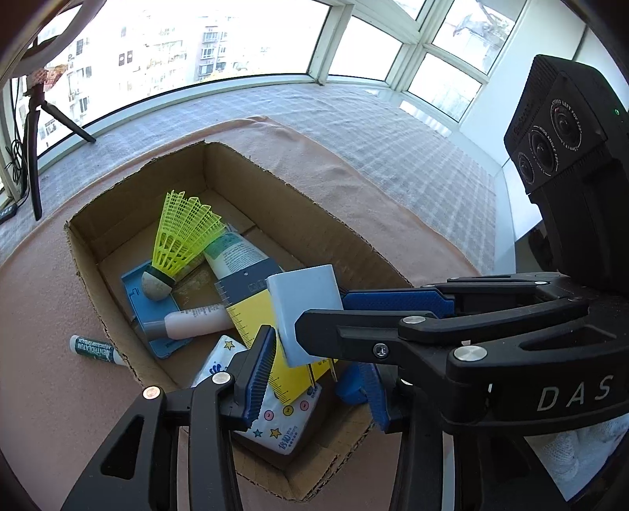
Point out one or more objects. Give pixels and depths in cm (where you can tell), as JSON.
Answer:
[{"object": "white plug charger", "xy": [305, 288], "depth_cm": 11.4}, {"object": "open cardboard box", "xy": [244, 161], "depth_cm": 20.2}, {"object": "green lip balm stick", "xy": [94, 348]}, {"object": "yellow shuttlecock", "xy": [185, 236], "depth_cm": 15.6}, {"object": "tissue pack", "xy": [275, 421], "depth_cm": 12.4}, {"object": "yellow ruler card", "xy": [256, 311], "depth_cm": 15.8}]

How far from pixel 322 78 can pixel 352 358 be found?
88.2cm

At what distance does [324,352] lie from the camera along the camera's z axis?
0.091 meters

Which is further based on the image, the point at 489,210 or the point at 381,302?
the point at 489,210

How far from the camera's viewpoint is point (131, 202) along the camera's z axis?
0.556 feet

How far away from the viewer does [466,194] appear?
0.475 m

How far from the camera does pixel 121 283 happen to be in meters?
0.163

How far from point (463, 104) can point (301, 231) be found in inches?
56.29

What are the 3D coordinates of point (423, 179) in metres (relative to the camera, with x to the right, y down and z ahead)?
(0.216, -0.180, 0.431)

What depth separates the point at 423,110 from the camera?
0.953m

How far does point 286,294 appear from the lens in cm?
11.2

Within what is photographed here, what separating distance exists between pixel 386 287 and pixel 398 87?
4.710ft

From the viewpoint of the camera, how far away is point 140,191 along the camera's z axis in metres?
0.172

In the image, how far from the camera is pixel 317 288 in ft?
0.380

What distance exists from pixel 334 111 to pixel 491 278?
0.570 metres

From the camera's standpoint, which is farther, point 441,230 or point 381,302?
point 441,230

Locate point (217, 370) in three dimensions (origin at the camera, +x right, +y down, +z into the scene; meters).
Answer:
(-0.060, 0.062, 0.129)

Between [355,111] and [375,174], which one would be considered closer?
[375,174]
